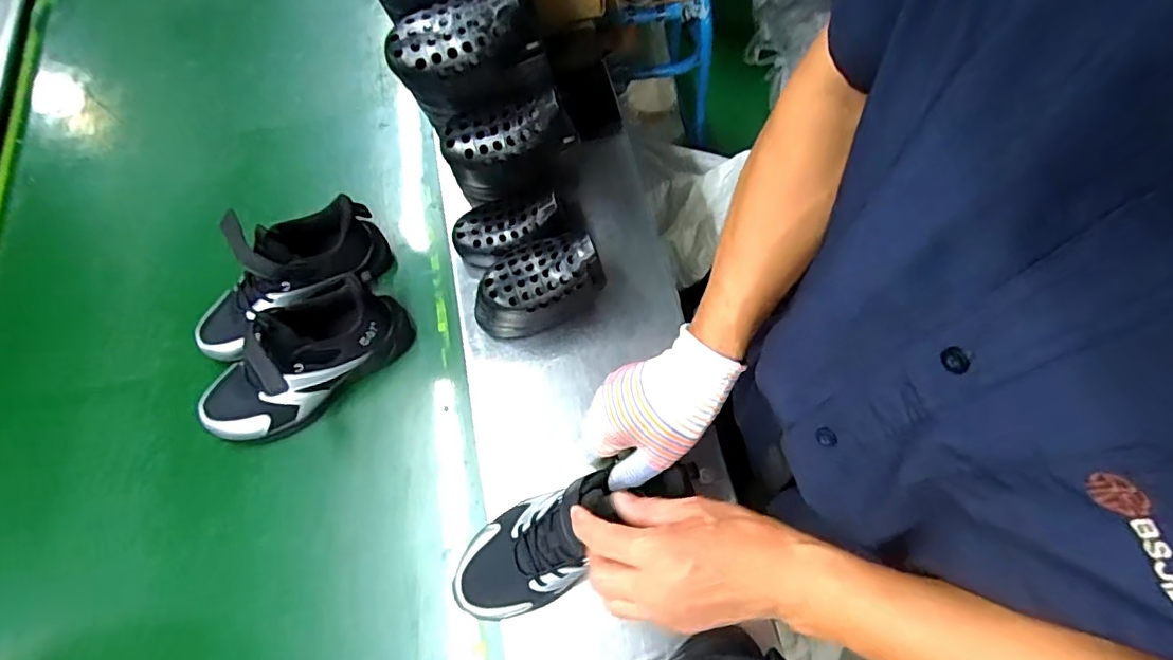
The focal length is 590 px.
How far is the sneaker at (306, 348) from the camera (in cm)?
59.4
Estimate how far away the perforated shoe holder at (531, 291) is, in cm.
59.2
